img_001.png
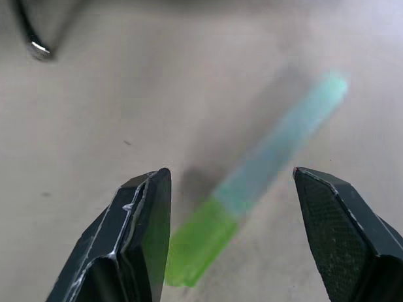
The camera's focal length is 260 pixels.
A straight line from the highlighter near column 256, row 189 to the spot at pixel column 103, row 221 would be 2.7 inches long.
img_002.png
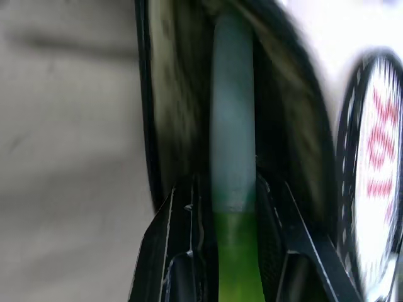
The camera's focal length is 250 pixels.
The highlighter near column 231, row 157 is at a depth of 3.2 inches.
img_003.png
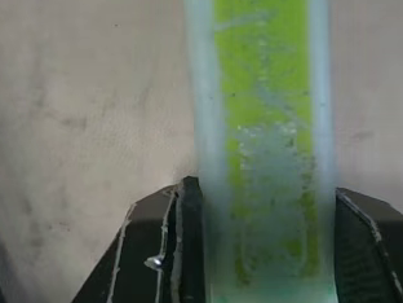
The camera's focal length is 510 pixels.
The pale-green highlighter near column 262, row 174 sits 3.4 inches from the camera.
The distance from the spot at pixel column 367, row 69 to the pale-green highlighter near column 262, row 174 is 1.3 inches.
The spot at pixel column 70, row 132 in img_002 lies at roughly 4.1 inches from the camera.
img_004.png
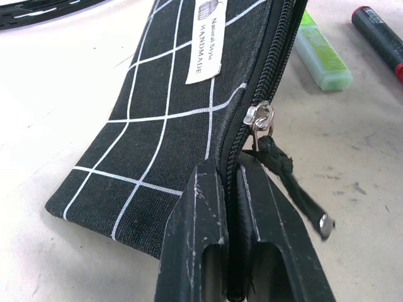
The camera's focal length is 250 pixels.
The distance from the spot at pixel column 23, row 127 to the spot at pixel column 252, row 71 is 6.8 inches.
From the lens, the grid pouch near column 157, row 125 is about 6.0 inches away.
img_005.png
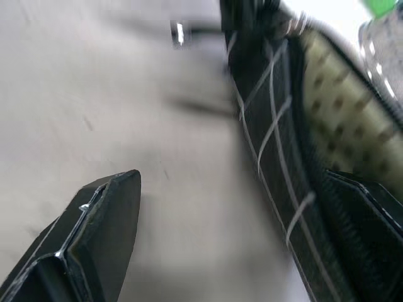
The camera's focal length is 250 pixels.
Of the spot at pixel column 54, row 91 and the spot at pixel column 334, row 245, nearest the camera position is the spot at pixel column 334, row 245.
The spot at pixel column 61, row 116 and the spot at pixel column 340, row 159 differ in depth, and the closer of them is the spot at pixel column 340, row 159.
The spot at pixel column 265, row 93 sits 4.0 inches from the camera.
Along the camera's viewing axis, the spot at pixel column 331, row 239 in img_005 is 2.7 inches out.
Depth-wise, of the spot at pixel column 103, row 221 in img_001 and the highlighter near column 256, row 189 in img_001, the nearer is the spot at pixel column 103, row 221 in img_001.
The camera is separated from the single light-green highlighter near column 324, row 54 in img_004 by 7.8 inches.
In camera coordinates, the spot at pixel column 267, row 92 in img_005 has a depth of 3.9 inches.
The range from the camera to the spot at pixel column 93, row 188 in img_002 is 4.3 inches.
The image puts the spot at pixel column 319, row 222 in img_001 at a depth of 3.1 inches.
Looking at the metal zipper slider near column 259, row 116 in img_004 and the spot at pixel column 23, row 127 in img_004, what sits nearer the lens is the metal zipper slider near column 259, row 116 in img_004.
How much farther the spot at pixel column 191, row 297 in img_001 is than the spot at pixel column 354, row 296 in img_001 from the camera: 1.4 inches.
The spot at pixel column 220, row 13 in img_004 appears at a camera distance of 5.4 inches.
